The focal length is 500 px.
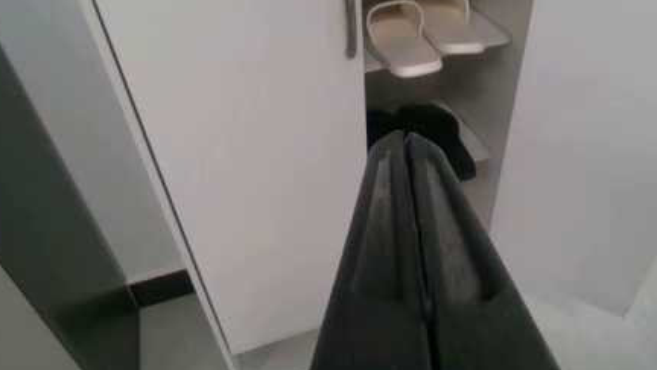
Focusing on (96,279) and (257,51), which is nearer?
(257,51)

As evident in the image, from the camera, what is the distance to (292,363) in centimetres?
87.3

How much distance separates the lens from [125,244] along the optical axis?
35.28 inches

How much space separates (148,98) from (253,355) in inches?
21.49

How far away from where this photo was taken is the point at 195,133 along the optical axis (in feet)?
1.66

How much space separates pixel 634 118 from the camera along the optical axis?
1.790 feet

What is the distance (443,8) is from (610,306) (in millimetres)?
513

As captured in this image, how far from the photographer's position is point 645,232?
0.62 m

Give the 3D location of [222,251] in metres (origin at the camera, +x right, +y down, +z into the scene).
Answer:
(-0.128, 0.082, 0.621)

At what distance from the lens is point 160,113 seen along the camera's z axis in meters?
0.48

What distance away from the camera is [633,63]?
51.3 cm

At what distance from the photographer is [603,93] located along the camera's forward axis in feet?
1.80

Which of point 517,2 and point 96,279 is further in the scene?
point 96,279

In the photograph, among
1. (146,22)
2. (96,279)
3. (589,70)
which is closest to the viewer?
(146,22)

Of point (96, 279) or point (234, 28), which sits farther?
point (96, 279)

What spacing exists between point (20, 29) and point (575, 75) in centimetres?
68.5

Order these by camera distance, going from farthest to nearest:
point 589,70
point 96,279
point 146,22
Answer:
1. point 96,279
2. point 589,70
3. point 146,22

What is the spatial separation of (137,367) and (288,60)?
659 millimetres

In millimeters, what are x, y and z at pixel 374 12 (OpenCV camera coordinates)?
(61, -222, 630)

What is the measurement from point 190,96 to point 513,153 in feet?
1.40

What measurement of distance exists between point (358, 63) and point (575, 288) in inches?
20.03

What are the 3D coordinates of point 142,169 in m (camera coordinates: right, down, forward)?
(-0.293, -0.024, 0.804)

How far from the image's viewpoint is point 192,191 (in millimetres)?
550
